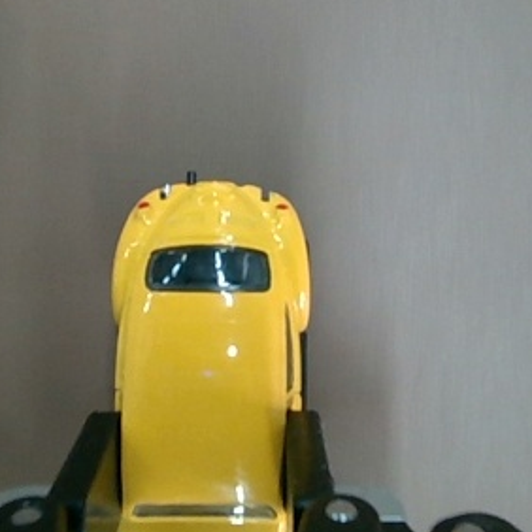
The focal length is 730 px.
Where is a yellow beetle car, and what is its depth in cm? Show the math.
Pixel: (210, 272)
Opposite edges: (116, 396), (301, 402)
Size in the image = √((301 − 116)² + (402 − 396)²) = 185 px
Real size ≈ 3.9 cm
Distance = focal length × real size / size in the image = 730 × 3.9 / 185 = 15.4 cm
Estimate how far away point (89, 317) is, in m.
0.20
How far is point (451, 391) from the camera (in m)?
0.20
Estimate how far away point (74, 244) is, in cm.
20.3
